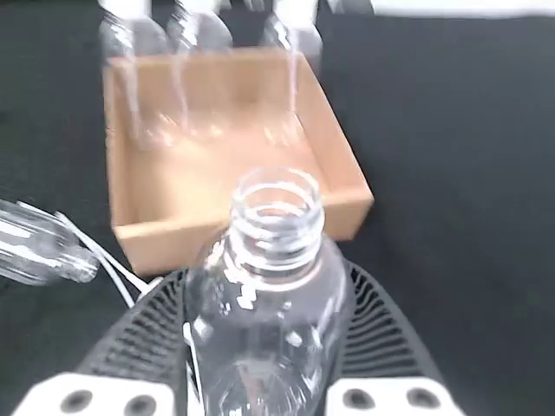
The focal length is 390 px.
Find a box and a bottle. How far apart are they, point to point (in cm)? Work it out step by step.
Box: at (170, 192), depth ≈ 28.0 cm
Bottle: at (41, 253), depth ≈ 24.9 cm
Difference across the image ≈ 8.3 cm
Depth difference = 28.0 − 24.9 = 3.1 cm
Straight-line distance = √(difference across the image² + depth difference²) = √(8.3² + 3.1²) = 8.9 cm
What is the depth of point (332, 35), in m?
0.399
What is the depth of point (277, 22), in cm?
25.6
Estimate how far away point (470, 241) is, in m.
0.282
